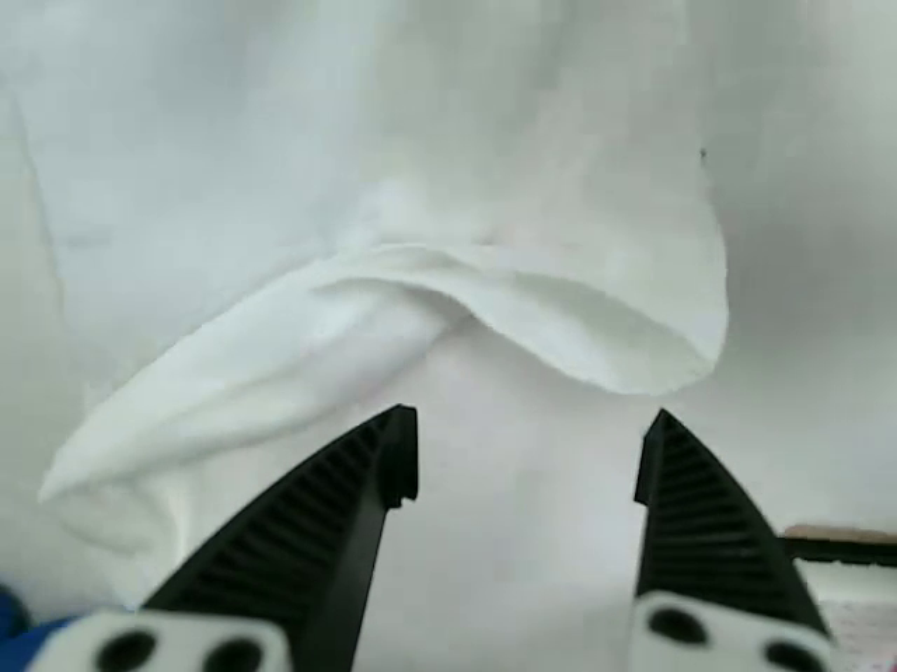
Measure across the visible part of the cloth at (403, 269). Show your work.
Physical size ≈ 18.6 cm
Opposite edges: (64, 302), (719, 239)
Apparent size = √((719 − 64)² + (302 − 239)²) = 658 px
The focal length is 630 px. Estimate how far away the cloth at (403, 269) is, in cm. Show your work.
Depth = focal length × physical size ÷ apparent size = 630 × 18.6 ÷ 658 = 17.8 cm
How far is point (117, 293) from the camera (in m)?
0.180
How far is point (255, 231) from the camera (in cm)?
17.4
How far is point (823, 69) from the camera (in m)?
0.161
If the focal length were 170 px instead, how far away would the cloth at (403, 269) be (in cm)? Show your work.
Depth = focal length × physical size ÷ apparent size = 170 × 18.6 ÷ 658 = 4.8 cm
